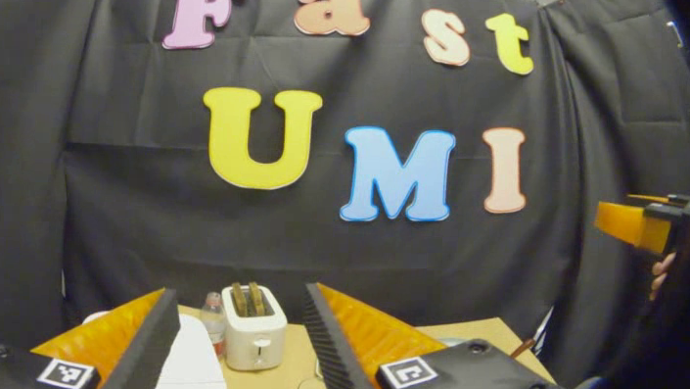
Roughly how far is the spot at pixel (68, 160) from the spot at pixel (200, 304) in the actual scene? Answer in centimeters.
77.3 cm
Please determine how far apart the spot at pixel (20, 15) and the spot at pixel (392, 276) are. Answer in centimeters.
158.5 cm
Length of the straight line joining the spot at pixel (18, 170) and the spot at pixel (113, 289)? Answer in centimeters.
59.6 cm
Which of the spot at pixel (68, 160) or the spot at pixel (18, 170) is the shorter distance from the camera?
the spot at pixel (18, 170)
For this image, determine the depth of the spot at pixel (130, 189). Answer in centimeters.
84.8 cm
